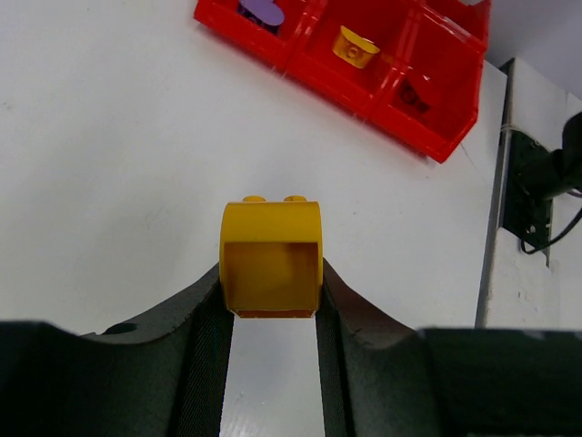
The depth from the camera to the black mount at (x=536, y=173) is 506 mm.
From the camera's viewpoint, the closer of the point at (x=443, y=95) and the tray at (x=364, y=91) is the tray at (x=364, y=91).
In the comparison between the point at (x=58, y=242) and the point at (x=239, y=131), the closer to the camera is the point at (x=58, y=242).
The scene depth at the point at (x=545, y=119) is 631 mm.
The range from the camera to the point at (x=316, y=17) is 402 mm.
